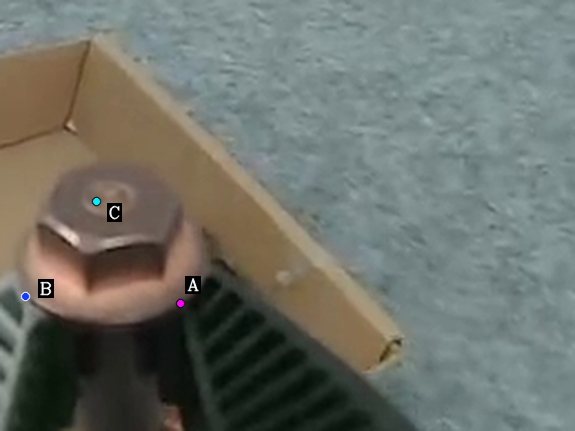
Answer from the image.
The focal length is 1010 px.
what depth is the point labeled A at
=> Roughly 4.5 in from the viewpoint.
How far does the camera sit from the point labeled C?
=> Maybe 4.5 in.
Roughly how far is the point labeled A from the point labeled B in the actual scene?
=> Somewhere around 0.7 in.
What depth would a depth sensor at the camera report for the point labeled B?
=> I'd say 4.4 in.
